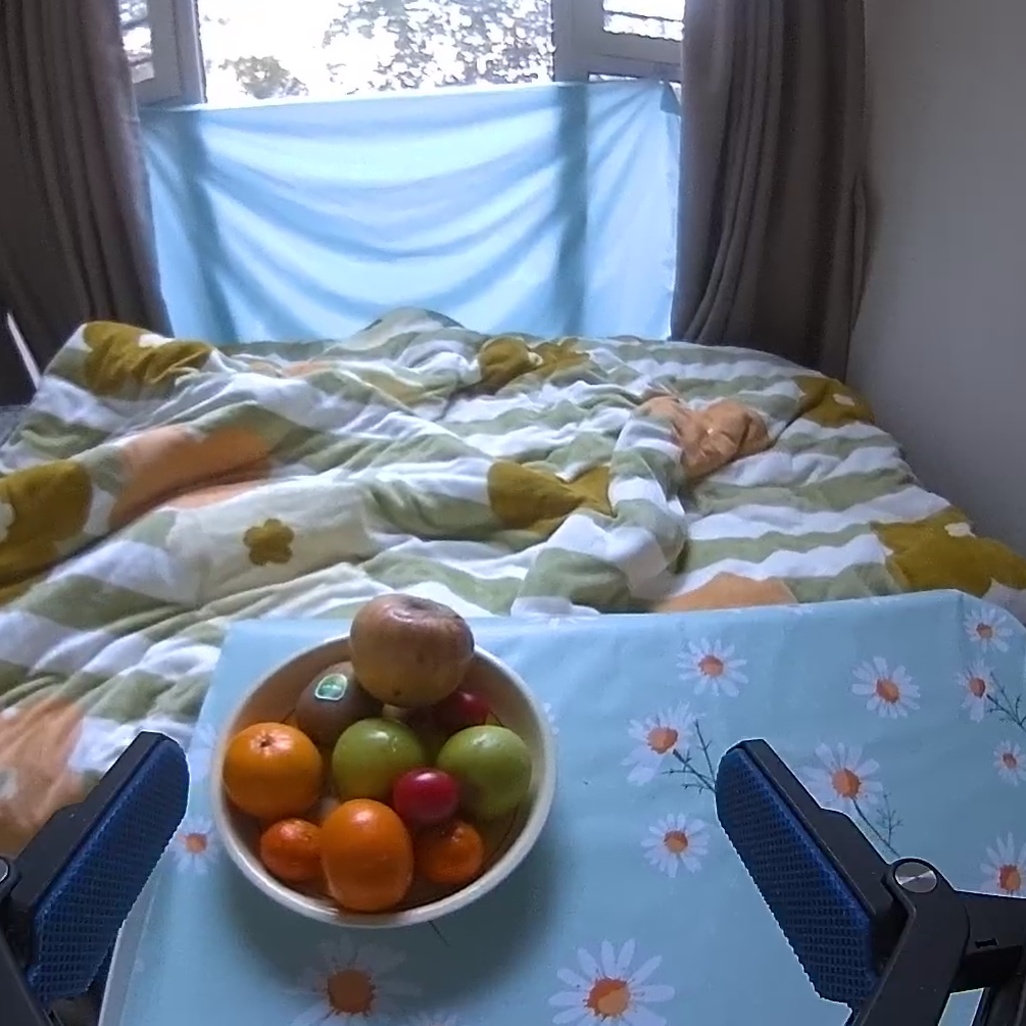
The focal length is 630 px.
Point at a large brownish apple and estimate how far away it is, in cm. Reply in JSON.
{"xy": [410, 647], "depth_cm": 34.0}
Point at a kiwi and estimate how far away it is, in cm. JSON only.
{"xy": [332, 702], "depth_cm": 36.1}
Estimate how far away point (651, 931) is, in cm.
28.4
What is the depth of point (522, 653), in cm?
44.0
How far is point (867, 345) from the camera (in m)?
1.17
